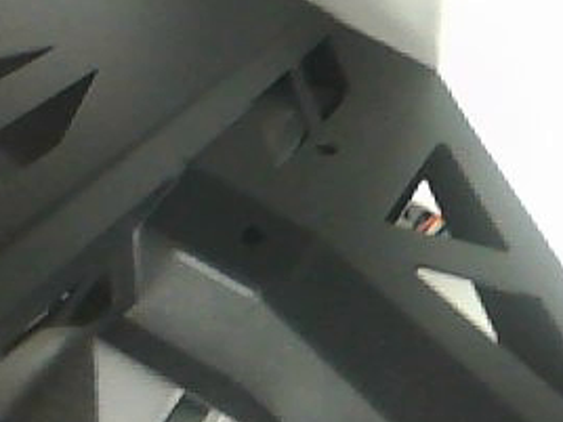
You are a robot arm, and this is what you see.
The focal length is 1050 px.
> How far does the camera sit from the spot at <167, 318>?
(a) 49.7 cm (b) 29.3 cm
b
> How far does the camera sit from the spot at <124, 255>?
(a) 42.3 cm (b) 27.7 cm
b
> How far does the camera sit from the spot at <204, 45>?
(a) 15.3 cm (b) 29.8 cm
b
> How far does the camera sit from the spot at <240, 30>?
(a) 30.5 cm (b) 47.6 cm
a
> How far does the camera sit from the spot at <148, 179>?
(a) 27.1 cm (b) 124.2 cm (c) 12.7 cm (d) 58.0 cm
a
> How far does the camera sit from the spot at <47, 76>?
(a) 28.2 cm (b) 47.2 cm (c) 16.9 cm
a
